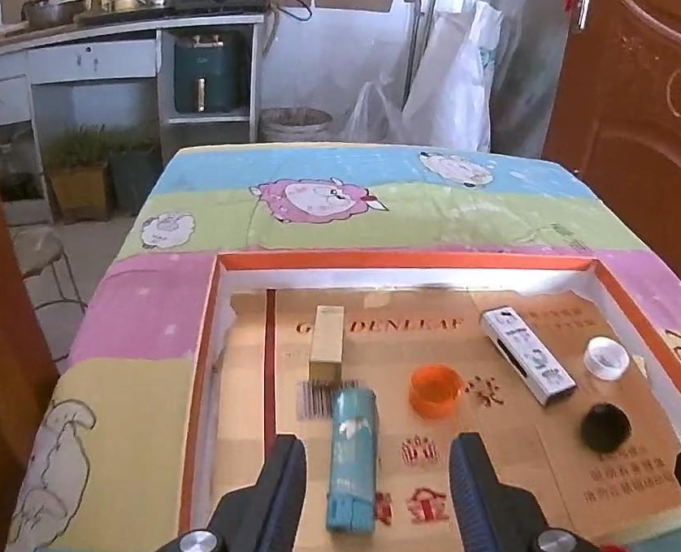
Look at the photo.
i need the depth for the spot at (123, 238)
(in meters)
1.670

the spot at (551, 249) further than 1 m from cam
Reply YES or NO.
NO

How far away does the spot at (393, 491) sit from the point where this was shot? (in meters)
0.228

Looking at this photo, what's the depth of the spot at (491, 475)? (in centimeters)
9.4

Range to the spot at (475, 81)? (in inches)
54.3

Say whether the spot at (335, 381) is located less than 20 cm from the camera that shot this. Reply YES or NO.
NO

